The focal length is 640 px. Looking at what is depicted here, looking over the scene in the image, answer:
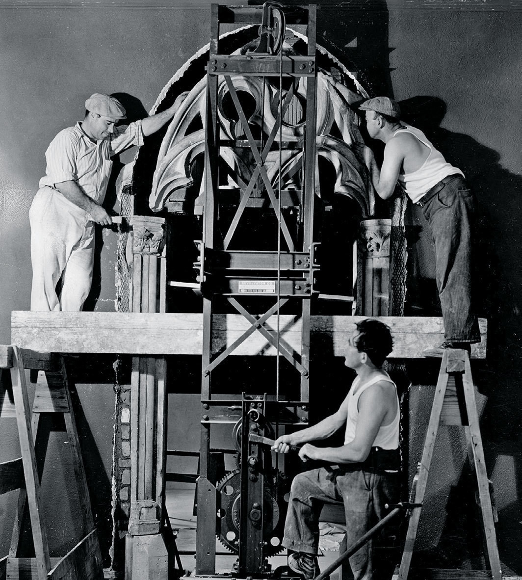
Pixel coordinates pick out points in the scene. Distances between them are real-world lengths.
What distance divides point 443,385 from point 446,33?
3070 mm

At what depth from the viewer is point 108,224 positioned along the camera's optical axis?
523 centimetres

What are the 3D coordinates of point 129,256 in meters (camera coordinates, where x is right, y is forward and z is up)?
(-1.10, 5.37, 0.28)

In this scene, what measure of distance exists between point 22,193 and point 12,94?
0.87 meters

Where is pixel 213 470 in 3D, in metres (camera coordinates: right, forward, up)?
(-0.34, 4.61, -1.30)

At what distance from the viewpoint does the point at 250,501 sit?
438cm

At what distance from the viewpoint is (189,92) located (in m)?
5.30

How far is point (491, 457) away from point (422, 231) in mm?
1973

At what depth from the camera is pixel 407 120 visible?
5.46 meters

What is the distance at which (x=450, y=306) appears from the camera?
4.69 m

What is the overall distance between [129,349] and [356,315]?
180 cm

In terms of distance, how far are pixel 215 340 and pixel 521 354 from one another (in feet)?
8.60

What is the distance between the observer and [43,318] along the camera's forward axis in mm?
4910

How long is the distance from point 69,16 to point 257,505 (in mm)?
4360

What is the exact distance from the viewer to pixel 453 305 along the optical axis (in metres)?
4.68

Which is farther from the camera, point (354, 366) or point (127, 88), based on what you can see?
point (127, 88)

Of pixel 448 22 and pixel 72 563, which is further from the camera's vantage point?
pixel 448 22

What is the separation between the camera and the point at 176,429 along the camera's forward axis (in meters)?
5.57

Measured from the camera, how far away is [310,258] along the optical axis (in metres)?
4.51

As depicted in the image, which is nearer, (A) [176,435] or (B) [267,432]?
(B) [267,432]

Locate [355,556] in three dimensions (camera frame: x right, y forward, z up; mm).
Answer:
(584, 3969, -1650)
